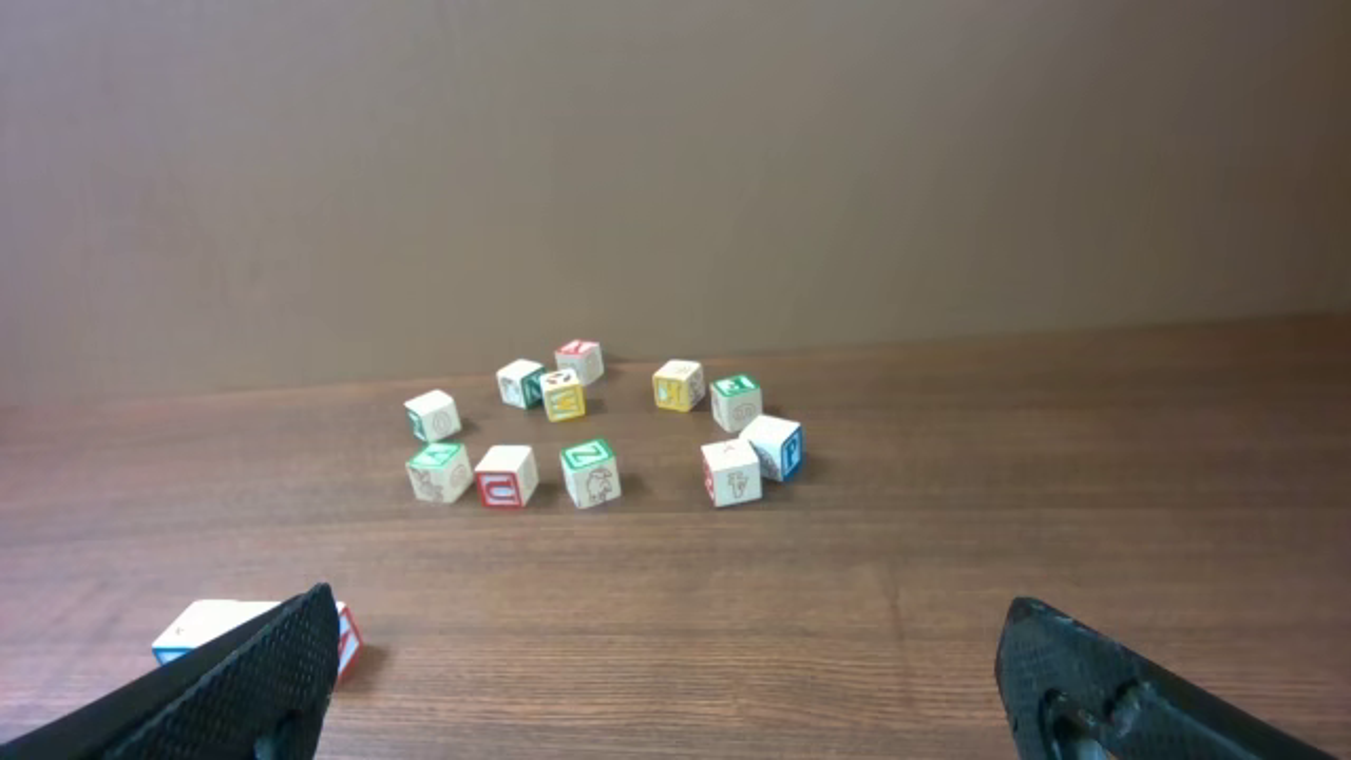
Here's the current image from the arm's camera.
Q: More than 0.07 m wide: is that true of the green-and-white cube at [587, 457]?
A. No
B. Yes
A: A
Q: would the football cube at [771, 433] be more than 0.02 m across
A. Yes
B. No
A: A
